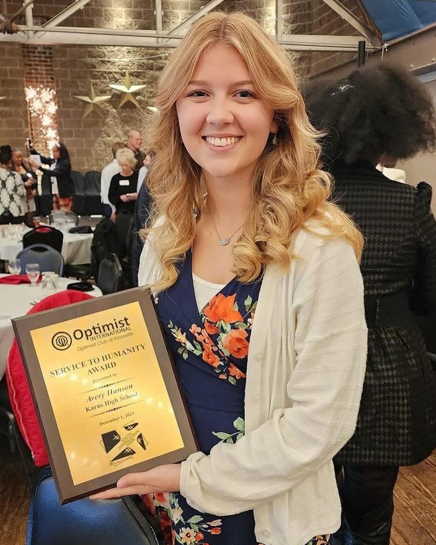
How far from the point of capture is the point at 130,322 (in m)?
1.03

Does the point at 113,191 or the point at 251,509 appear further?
the point at 113,191

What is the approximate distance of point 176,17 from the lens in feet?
37.1

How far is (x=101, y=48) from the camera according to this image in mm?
11289

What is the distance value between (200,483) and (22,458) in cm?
185

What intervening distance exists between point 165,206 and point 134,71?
1121 cm

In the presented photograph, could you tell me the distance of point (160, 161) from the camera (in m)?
1.23

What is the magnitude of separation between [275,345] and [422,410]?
1.01 meters

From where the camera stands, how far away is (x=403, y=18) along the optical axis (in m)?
8.00

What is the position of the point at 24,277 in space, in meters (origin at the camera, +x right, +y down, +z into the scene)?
(-1.33, 0.03, 3.77)

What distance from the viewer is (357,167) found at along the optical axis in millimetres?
1795

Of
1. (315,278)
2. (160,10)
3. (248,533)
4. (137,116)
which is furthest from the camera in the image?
(137,116)

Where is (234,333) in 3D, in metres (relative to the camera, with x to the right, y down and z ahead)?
(0.03, 0.11, 1.02)

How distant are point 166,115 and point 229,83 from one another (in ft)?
0.65

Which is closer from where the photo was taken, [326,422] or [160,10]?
[326,422]

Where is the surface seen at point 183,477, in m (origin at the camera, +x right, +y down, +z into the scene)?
(-0.06, 0.37, 0.99)

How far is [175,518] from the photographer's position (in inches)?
45.0

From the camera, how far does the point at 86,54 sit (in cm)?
1127

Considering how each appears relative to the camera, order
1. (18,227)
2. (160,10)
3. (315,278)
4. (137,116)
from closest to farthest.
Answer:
(315,278) < (18,227) < (160,10) < (137,116)

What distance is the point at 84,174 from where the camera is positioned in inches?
463

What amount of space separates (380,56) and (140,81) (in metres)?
5.03

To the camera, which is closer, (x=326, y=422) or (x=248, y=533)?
(x=326, y=422)

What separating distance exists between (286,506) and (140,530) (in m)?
0.28
